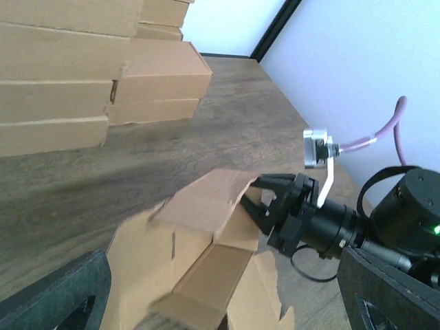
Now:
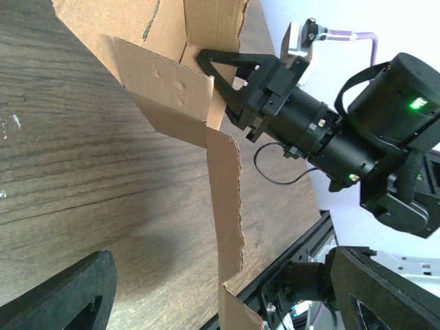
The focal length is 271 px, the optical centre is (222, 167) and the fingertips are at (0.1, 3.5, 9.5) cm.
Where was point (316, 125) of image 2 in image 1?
[345, 229]
